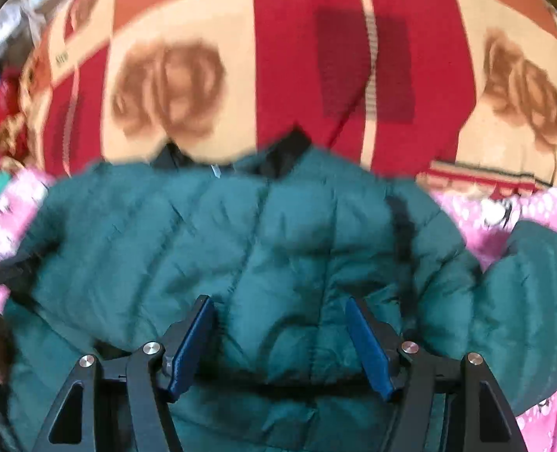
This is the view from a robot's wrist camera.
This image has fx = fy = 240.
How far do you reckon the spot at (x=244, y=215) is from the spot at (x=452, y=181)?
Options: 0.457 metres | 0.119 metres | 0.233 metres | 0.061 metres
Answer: 0.233 metres
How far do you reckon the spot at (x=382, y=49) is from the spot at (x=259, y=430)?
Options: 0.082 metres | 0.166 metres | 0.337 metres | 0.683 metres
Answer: 0.337 metres
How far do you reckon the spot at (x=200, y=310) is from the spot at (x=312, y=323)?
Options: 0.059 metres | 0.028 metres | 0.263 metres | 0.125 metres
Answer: 0.059 metres
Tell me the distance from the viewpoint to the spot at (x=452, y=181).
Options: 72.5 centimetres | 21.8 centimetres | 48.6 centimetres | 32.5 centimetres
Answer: 21.8 centimetres
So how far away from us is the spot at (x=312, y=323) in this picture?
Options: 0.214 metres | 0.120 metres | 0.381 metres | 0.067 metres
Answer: 0.120 metres
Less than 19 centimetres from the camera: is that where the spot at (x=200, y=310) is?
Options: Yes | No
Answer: Yes
